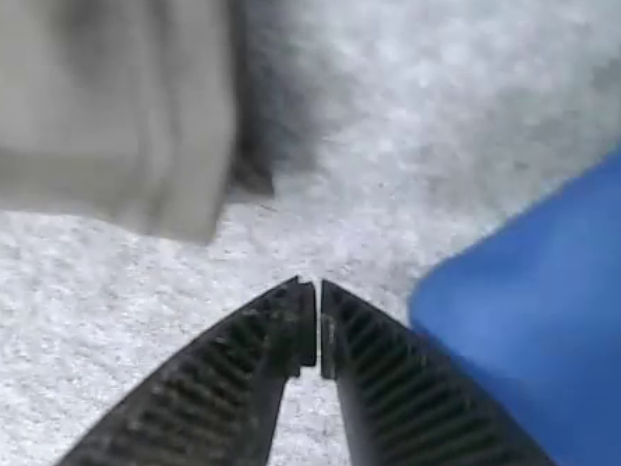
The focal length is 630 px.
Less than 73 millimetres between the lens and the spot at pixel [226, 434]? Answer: Nope
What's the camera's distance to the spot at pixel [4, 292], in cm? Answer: 18.4
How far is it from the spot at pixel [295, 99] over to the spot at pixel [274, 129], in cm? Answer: 0.9
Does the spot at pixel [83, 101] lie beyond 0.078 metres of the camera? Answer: Yep
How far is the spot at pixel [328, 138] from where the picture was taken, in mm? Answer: 136
